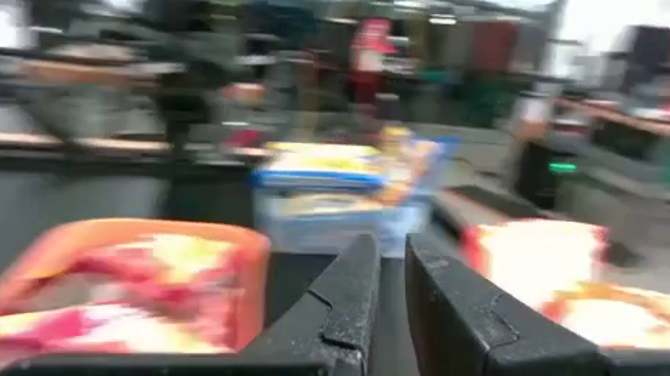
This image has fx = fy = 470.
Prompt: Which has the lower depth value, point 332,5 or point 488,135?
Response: point 332,5

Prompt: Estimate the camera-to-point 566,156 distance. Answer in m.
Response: 3.34

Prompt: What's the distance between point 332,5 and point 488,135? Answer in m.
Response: 2.02

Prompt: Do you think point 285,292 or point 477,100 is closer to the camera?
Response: point 285,292

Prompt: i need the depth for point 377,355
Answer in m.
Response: 0.36

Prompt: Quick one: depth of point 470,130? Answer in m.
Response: 4.59

